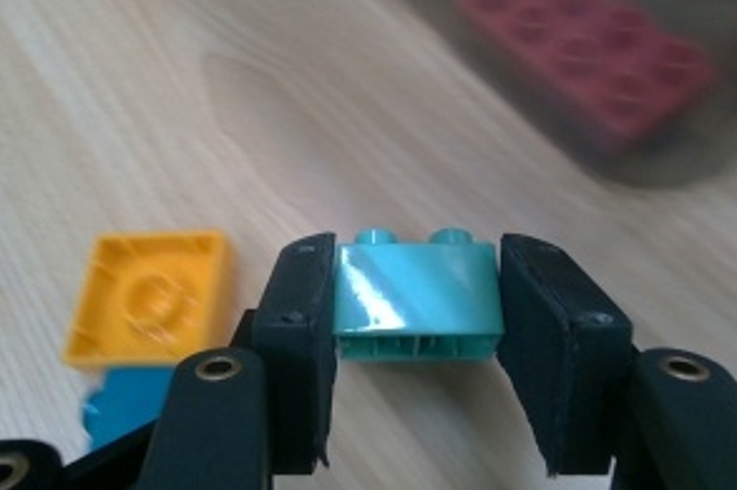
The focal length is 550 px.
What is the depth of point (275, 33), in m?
0.18
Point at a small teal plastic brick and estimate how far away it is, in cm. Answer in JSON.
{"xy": [416, 292], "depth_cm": 9.3}
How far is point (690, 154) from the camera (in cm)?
13.8
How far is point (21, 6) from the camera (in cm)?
19.9
